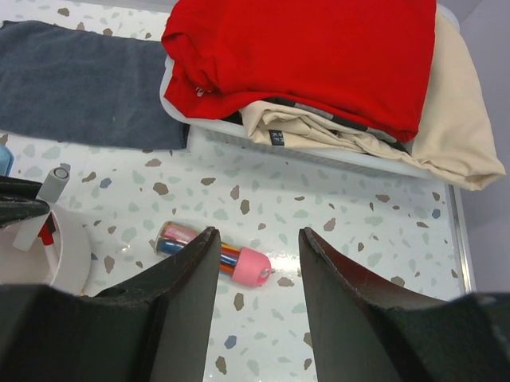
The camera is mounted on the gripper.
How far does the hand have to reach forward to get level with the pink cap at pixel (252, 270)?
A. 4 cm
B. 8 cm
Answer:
B
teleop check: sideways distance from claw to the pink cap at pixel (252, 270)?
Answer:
left: 1 cm
